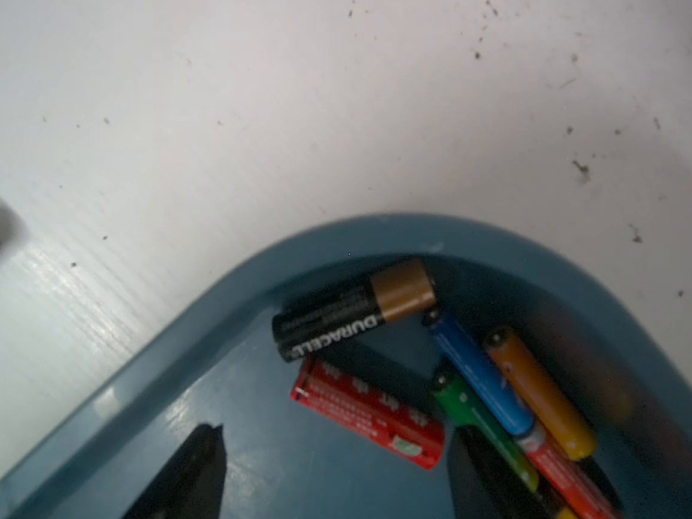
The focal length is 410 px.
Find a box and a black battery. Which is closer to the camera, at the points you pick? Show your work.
Box: at (148, 358), depth ≈ 6.5 cm
Black battery: at (352, 311), depth ≈ 11.8 cm
Comparison: 6.5 < 11.8
Answer: box
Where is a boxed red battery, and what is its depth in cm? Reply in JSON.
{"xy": [367, 415], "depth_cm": 12.1}
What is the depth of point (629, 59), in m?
0.118
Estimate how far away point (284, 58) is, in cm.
11.8
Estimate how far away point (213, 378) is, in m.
0.130
